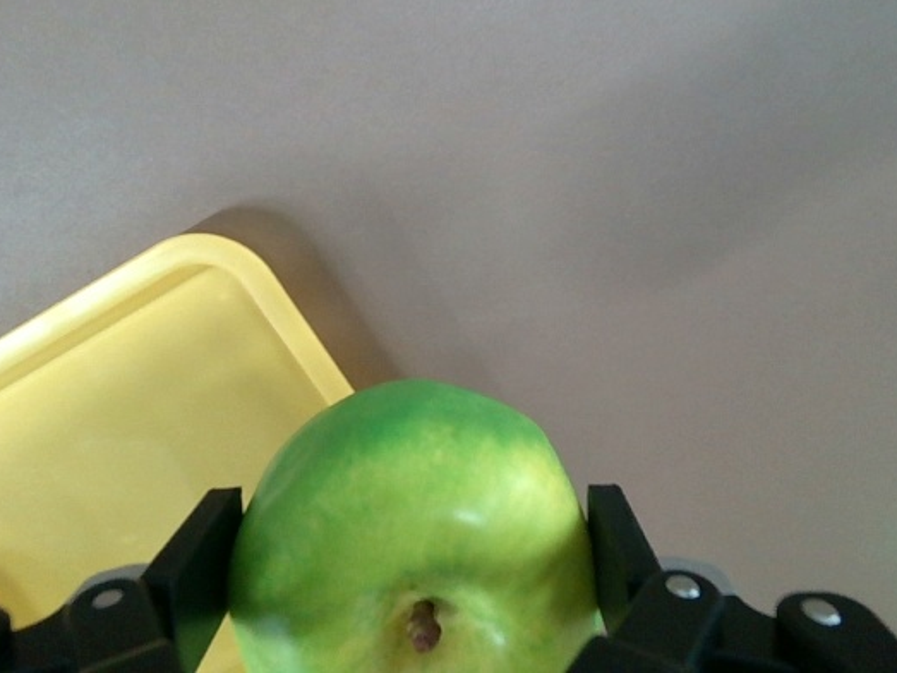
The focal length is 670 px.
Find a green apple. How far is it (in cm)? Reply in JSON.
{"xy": [414, 534], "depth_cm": 12.7}
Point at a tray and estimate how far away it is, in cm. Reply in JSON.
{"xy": [64, 448], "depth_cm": 34.8}
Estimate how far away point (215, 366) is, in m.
0.341
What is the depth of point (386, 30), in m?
0.304
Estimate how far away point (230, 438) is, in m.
0.354
